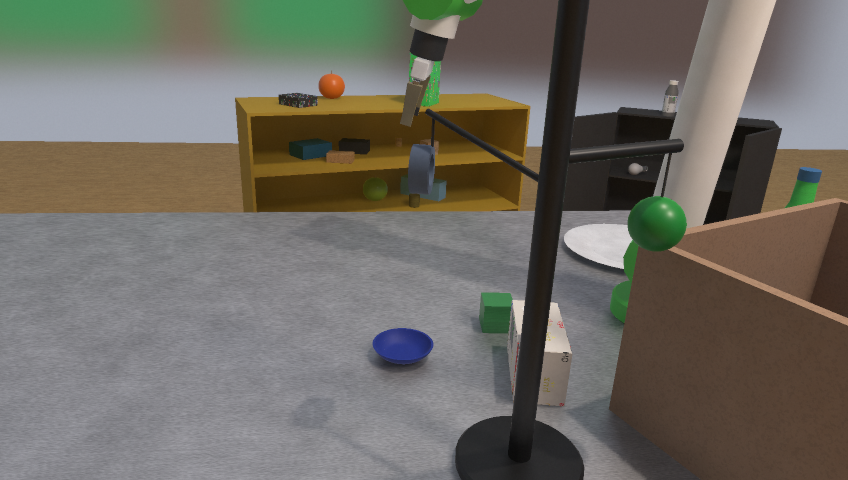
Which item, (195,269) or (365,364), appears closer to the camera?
(365,364)

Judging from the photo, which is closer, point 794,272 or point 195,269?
point 794,272

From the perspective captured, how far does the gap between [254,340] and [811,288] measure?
78.4 cm

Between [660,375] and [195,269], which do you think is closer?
[660,375]

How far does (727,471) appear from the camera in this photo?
57.4 centimetres

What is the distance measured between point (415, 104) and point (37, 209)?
3119 mm

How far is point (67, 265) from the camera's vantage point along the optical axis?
1.026 m

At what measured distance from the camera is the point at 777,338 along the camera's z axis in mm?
510

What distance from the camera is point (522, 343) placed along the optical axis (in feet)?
1.816

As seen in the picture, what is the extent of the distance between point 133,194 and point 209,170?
0.665 meters

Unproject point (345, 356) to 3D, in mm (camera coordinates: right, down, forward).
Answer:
(-105, 156, 791)

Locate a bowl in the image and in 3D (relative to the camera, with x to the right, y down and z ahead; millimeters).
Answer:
[402, 345], at (-30, 146, 815)

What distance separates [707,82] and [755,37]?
0.073 meters

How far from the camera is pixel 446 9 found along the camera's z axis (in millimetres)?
908

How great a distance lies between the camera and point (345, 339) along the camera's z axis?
83.2 cm

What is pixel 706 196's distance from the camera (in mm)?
823

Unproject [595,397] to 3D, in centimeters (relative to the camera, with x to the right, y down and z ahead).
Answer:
(21.2, 19.4, 72.7)

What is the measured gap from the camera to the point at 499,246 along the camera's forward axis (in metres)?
1.187
